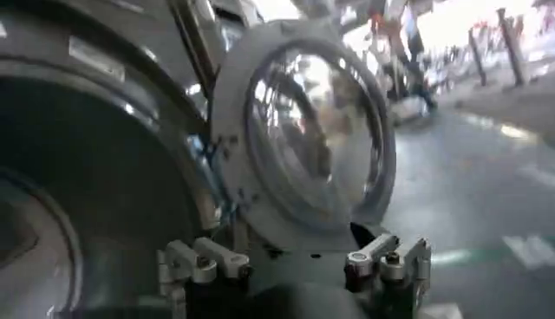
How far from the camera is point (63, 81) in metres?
0.350

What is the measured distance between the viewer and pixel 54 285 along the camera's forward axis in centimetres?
79.9

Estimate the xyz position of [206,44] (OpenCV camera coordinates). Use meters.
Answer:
(-0.164, -0.272, 0.654)

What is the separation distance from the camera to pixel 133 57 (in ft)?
1.412

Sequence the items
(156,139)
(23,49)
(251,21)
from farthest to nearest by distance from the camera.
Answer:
1. (251,21)
2. (156,139)
3. (23,49)

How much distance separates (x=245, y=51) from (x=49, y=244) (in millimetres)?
795

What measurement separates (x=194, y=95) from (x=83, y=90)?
199 mm

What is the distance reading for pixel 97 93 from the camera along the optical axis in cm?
38.7

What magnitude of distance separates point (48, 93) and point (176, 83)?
0.187 m

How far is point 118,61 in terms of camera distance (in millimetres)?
414

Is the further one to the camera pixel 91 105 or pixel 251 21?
pixel 251 21

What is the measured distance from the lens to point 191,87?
0.539 m

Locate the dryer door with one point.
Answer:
(303, 130)

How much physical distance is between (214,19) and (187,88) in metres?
0.248

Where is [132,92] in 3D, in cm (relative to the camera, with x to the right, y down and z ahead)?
(-22.1, -10.7, 43.0)

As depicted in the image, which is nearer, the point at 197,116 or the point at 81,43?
the point at 81,43

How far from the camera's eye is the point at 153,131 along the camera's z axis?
472 millimetres

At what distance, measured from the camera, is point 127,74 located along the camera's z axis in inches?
16.79
